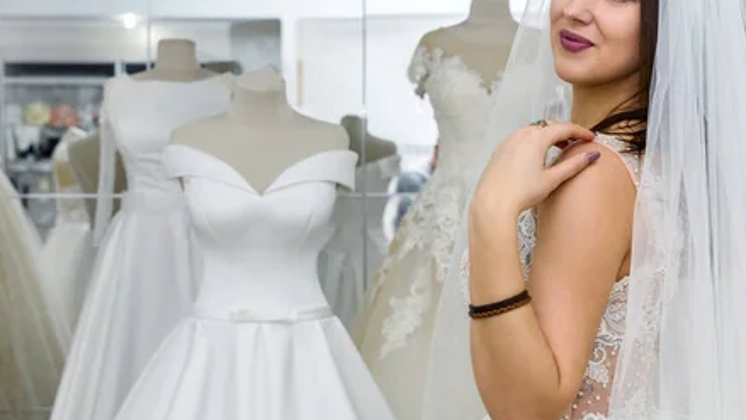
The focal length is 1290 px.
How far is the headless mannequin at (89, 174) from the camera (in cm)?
406.6
